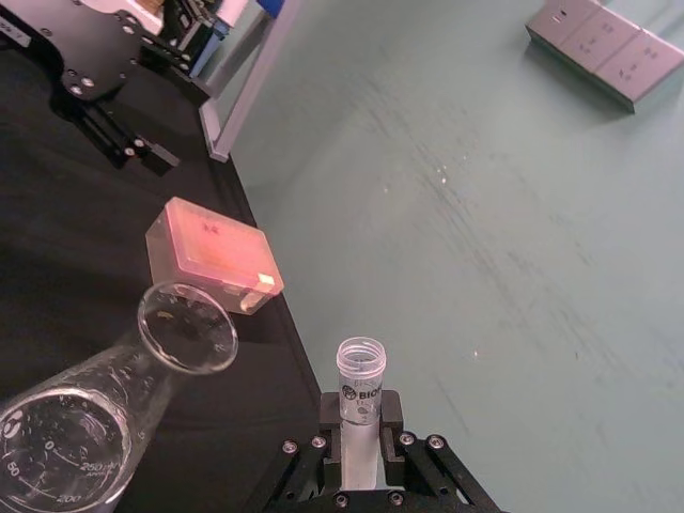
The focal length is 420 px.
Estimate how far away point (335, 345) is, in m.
0.89
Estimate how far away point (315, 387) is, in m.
0.45
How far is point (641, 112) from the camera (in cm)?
63.3
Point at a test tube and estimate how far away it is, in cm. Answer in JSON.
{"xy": [357, 384], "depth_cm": 14.2}
